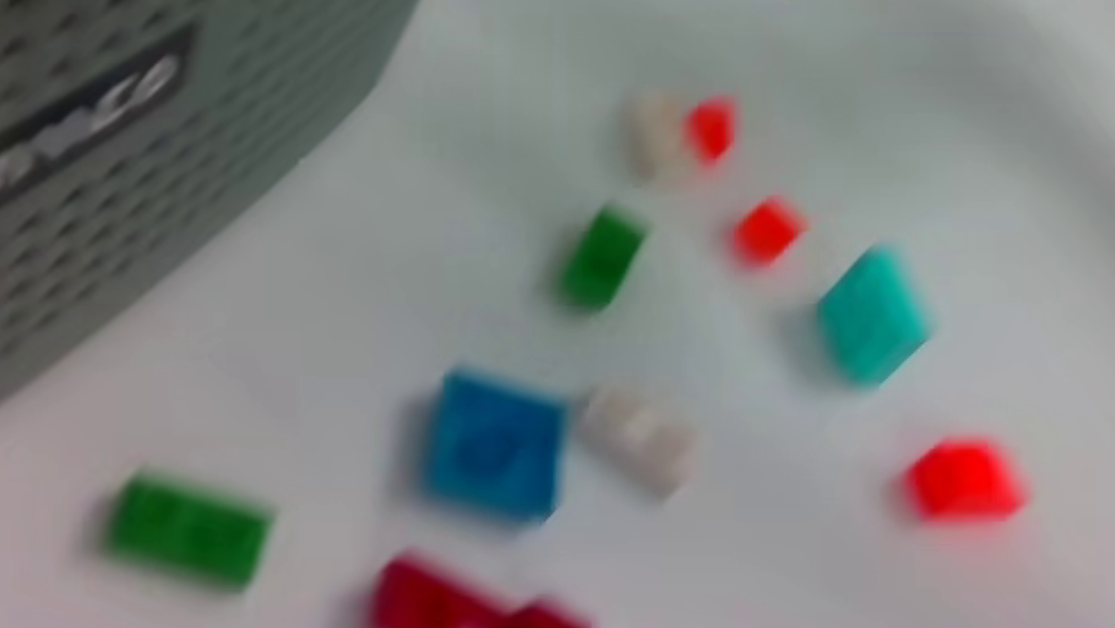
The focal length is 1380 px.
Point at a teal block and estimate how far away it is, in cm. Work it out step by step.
Location: (871, 314)
Edge pixels: (829, 362), (910, 282)
Apparent span = sqrt((910 - 829)^2 + (362 - 282)^2) = 114 px
True span: about 3.6 cm
Depth = focal length * true span / apparent span = 1380 * 3.6 / 114 = 43.6 cm
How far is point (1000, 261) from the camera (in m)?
0.489
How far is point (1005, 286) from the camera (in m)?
0.480
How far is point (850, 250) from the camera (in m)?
0.460
